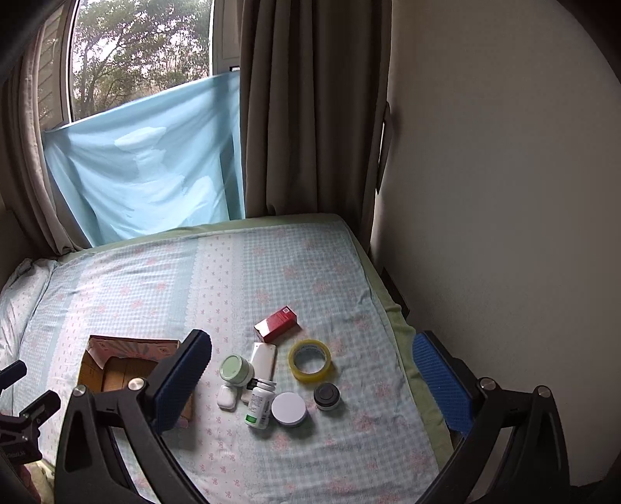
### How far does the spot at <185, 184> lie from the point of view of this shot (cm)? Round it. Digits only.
90

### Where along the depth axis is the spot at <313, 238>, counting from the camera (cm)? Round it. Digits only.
82

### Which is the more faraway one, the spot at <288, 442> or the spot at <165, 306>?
spot at <165, 306>

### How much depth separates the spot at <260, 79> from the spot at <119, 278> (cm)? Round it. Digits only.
12

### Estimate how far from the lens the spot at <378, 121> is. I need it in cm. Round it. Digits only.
69

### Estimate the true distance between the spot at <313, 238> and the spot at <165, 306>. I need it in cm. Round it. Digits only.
53

